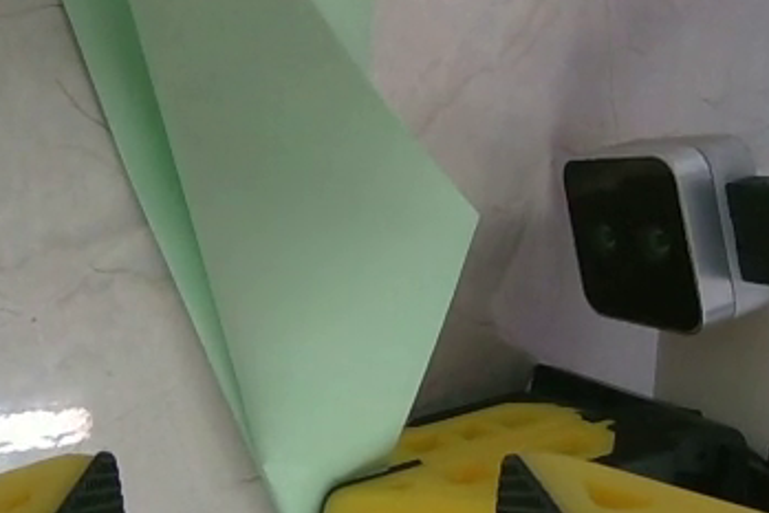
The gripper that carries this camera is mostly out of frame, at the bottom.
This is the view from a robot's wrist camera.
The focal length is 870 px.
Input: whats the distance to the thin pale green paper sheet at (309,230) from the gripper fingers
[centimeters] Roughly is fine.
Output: Around 6 cm
